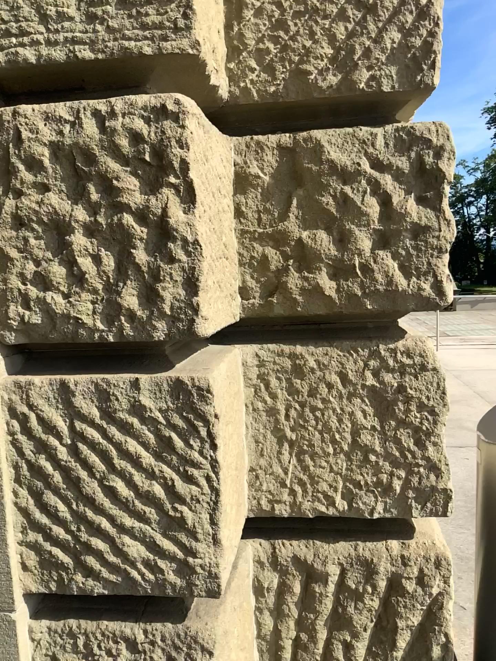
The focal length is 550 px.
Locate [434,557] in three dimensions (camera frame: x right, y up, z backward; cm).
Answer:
(47, -60, -140)

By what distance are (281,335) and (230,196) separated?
1.33 ft

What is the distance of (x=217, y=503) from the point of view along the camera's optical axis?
1.07m

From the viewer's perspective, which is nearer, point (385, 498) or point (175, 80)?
point (175, 80)

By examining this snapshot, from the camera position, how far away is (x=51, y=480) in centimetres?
108

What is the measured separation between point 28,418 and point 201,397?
1.13 ft

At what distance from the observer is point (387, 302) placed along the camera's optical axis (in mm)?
1322

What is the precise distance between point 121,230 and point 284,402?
2.03 ft

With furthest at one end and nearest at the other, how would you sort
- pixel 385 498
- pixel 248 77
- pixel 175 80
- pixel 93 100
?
pixel 385 498 > pixel 248 77 > pixel 175 80 > pixel 93 100

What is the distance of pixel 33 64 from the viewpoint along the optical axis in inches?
40.3

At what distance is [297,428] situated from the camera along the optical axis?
139cm

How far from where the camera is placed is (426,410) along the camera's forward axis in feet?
4.36

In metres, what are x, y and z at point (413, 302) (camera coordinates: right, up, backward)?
(0.40, 0.05, -1.32)

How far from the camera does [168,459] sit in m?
1.05

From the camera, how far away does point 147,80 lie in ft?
3.47

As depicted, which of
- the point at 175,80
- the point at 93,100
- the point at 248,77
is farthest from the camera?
the point at 248,77

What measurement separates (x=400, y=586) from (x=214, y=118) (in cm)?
123

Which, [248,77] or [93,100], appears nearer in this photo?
[93,100]

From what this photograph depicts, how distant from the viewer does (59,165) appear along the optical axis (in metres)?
1.01

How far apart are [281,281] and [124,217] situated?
1.54 feet

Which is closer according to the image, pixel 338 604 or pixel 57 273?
pixel 57 273

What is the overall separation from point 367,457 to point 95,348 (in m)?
0.71

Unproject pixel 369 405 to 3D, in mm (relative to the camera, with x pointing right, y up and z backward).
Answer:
(301, -202, -1359)
